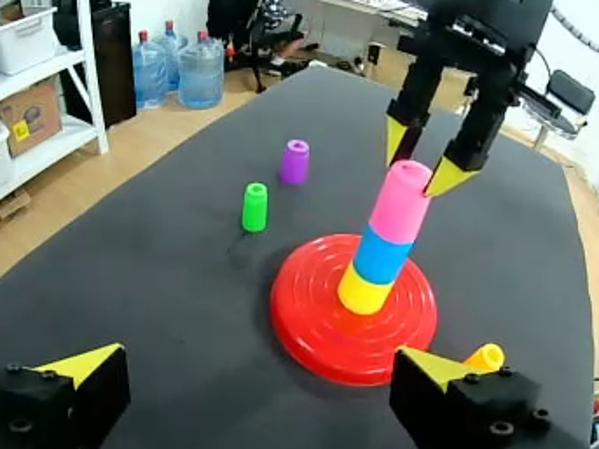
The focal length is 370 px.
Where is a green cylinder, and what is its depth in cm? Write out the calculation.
Position in the image: (254, 210)
Opposite edges: (254, 184), (254, 231)
Size in pixels = 231 − 184 = 47 px
Actual size ≈ 5.5 cm
Depth = focal length × actual size ÷ size in pixels = 370 × 5.5 ÷ 47 = 43.3 cm
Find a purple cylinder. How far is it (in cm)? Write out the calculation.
Position in the image: (297, 152)
Opposite edges: (294, 140), (294, 184)
Size in pixels = 184 − 140 = 44 px
Actual size ≈ 6.0 cm
Depth = focal length × actual size ÷ size in pixels = 370 × 6.0 ÷ 44 = 50.5 cm
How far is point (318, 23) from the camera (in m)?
2.58
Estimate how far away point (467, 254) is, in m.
0.43
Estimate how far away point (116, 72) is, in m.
1.71
